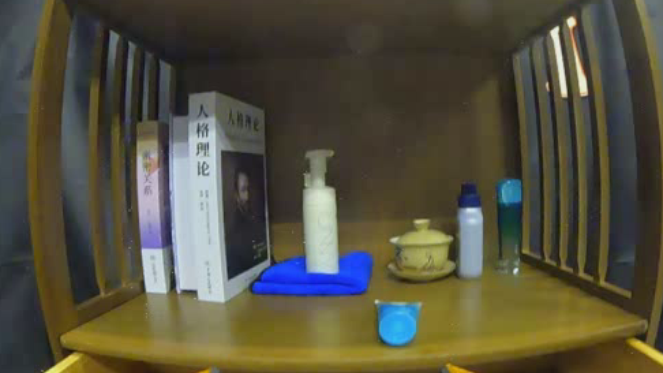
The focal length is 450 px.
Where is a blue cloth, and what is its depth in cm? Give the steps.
Position in the image: (284, 279)
Endpoints: (259, 279), (372, 272)
Span in the image = sqrt((372 - 259)**2 + (279 - 272)**2) = 113 px
Actual span ~ 14.2 cm
Depth = focal length * actual span / span in the image = 450 * 14.2 / 113 = 56.5 cm
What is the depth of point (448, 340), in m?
0.352
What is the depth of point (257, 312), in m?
0.452
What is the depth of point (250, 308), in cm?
46.8
